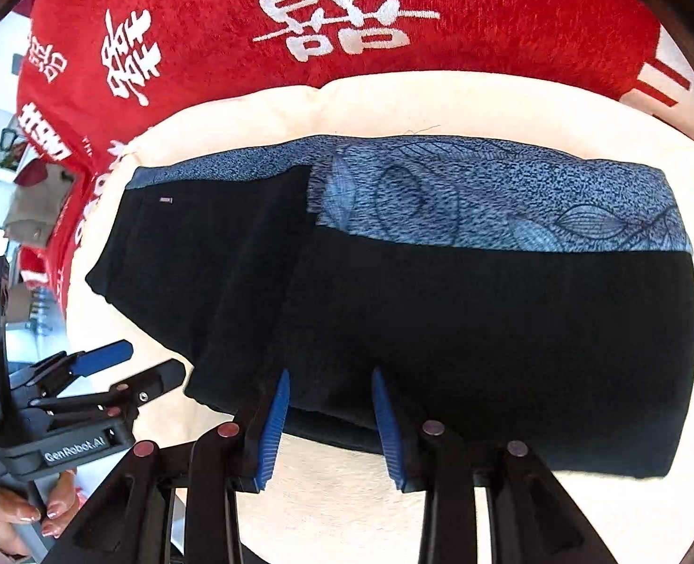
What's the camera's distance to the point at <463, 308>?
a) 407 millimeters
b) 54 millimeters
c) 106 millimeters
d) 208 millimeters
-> c
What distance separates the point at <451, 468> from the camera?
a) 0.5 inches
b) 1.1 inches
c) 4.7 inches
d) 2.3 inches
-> d
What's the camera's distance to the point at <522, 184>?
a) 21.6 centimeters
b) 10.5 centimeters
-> b
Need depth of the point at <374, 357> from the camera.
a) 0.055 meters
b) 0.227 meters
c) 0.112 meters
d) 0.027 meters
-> c
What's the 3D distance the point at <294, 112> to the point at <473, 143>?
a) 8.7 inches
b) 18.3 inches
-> a
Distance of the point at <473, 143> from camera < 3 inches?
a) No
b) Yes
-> a
